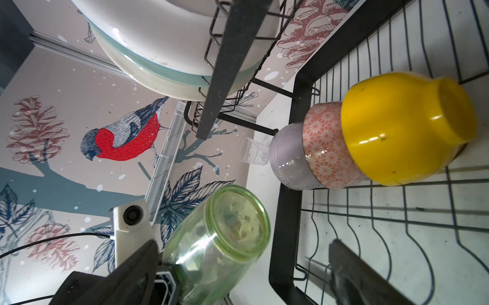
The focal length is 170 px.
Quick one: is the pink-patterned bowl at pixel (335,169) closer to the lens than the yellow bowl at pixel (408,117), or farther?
Farther.
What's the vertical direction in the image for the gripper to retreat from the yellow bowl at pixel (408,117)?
Down.
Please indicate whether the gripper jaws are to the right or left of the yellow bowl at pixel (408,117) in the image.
Left.
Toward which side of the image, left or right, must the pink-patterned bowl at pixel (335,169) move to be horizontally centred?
Left.
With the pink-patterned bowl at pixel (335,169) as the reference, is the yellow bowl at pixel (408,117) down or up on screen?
Up.
